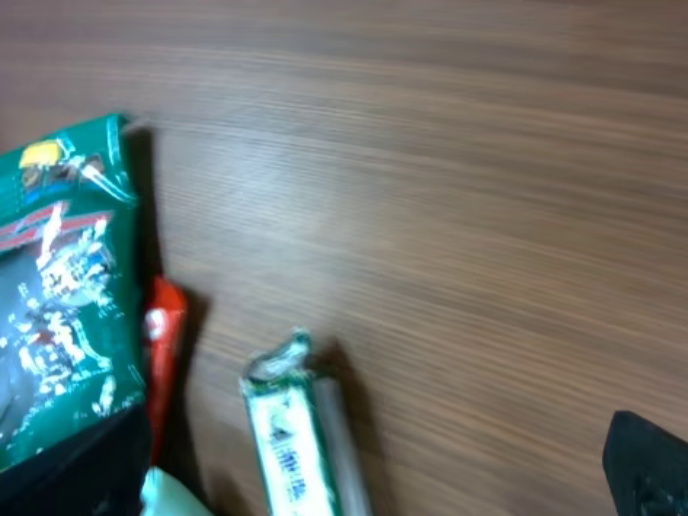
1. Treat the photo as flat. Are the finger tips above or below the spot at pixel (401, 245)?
below
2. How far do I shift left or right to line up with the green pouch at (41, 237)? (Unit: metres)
left by 0.168 m
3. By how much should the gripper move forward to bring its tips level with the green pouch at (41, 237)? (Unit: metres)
approximately 0.142 m
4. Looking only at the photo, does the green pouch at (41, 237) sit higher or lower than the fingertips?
higher
